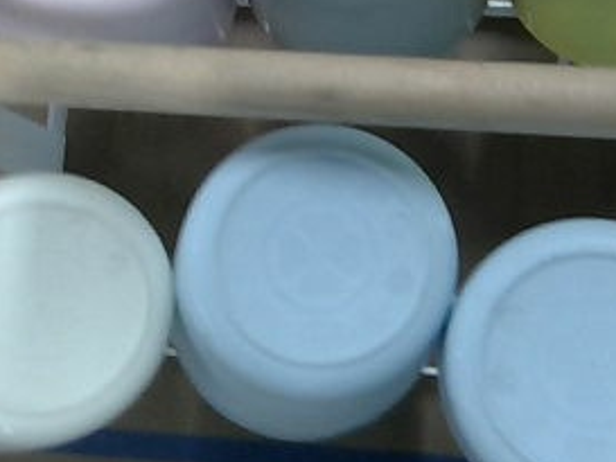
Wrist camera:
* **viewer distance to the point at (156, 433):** 0.376 meters
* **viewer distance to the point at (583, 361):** 0.201 meters
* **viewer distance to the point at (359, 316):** 0.210 meters
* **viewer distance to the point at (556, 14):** 0.264 meters
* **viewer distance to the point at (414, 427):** 0.366 meters
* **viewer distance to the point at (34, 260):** 0.219 meters
